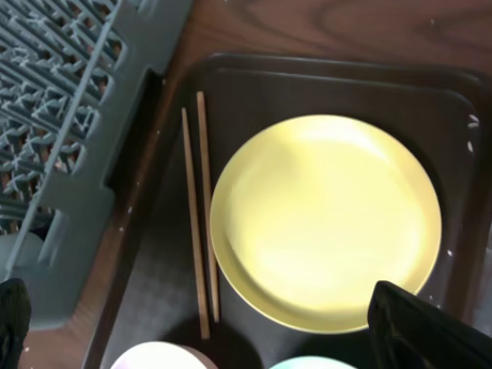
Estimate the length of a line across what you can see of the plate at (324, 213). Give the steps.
Real size ≈ 18.8 cm
Edge pixels: (231, 285), (416, 159)
Size in the image = √((416 − 231)² + (285 − 159)²) = 224 px
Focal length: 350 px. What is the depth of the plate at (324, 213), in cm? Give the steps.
Distance from the camera = focal length × real size ÷ size in the image = 350 × 18.8 ÷ 224 = 29.4 cm
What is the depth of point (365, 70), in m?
0.331
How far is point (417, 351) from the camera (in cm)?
7.6
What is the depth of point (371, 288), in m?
0.282
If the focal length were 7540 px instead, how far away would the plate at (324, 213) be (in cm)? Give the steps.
Distance from the camera = focal length × real size ÷ size in the image = 7540 × 18.8 ÷ 224 = 632.8 cm
